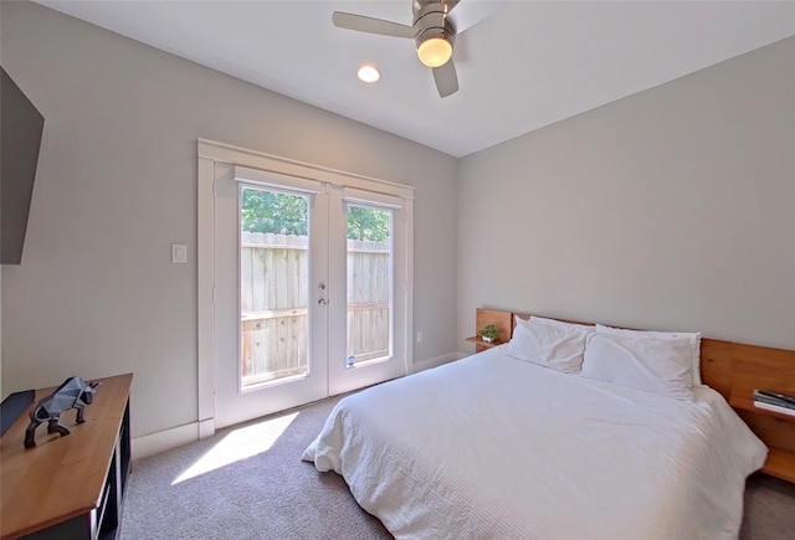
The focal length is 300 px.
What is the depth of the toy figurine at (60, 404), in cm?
125.8
